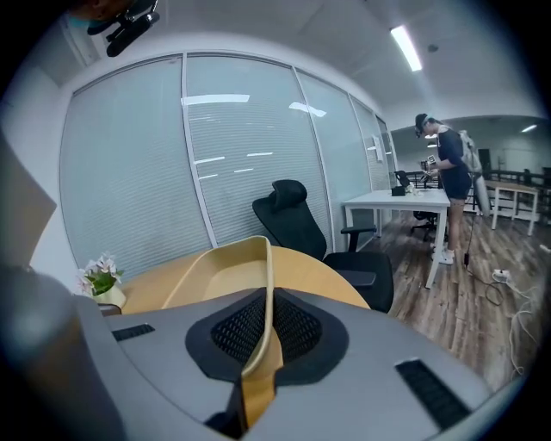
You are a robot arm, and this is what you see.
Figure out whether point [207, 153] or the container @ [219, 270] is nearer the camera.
Looks like the container @ [219, 270].
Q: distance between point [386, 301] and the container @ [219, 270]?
My estimate is 68.8 cm.
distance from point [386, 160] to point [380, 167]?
Looks like 54.2 cm.
